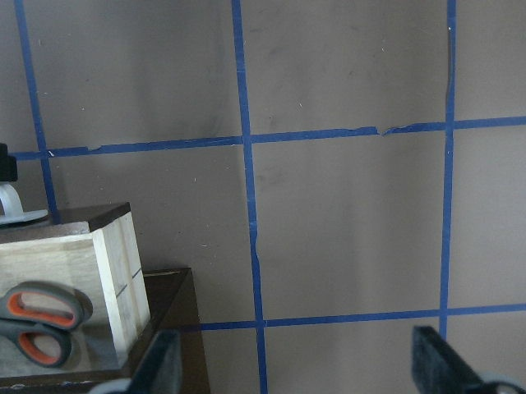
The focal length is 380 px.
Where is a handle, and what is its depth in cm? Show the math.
Location: (66, 316)
Edges: (39, 322), (46, 283)
Apparent size = √((46 - 39)² + (322 - 283)²) = 40 px
Actual size ≈ 3.3 cm
Depth = focal length × actual size / apparent size = 380 × 3.3 / 40 = 31.4 cm
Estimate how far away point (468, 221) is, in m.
0.472
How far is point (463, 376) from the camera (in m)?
0.110
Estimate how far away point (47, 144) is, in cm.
45.5
